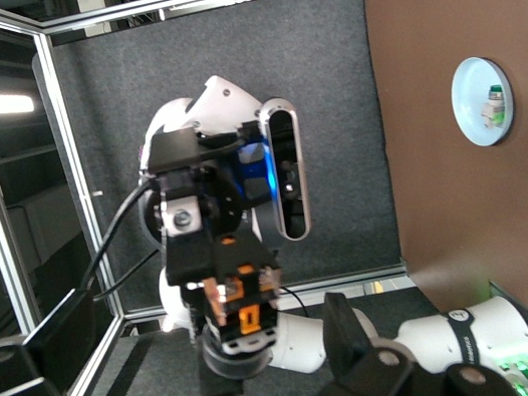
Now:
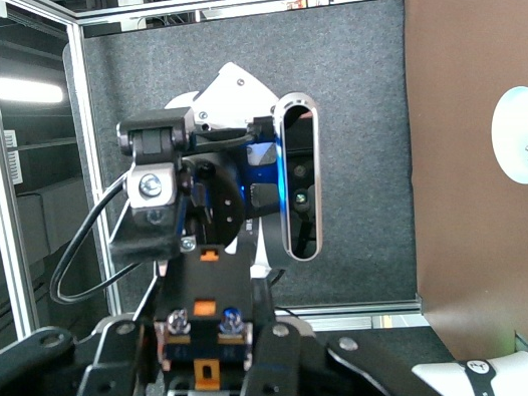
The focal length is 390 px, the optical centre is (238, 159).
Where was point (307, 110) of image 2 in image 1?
[287, 113]
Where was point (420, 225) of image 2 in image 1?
[397, 193]
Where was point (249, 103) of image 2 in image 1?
[235, 109]
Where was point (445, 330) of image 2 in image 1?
[429, 287]
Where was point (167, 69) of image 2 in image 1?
[139, 70]
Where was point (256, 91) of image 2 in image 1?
[240, 98]
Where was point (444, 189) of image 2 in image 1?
[416, 158]
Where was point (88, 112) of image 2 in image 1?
[66, 120]
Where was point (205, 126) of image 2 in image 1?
[199, 134]
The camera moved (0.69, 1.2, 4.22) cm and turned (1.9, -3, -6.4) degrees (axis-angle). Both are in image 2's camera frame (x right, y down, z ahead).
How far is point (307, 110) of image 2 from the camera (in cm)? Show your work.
Same point in image 1: (287, 113)
Lens distortion: small
With the camera's turn undone = (287, 113) rotated by (-1.9, 3, 6.4) degrees = (312, 133)
Shift in y = 133 - 110 = 23 px
Pixels from centre = 133 - 159 = -26 px
Depth = (focal length × move down - pixels from centre × move ahead) / shift = (390 × 1.2 - (-26) × 4.22) / 23 = (468 - (-109.72)) / 23 = 577.72 / 23 = 25.1 cm
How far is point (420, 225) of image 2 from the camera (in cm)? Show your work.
Same point in image 1: (397, 193)
Lens distortion: small
With the camera's turn undone = (397, 193) rotated by (-1.9, 3, 6.4) degrees = (416, 226)
Shift in x = 416 - 420 = -4 px, too small to triangulate
Depth by eye ≈ 136.6 cm
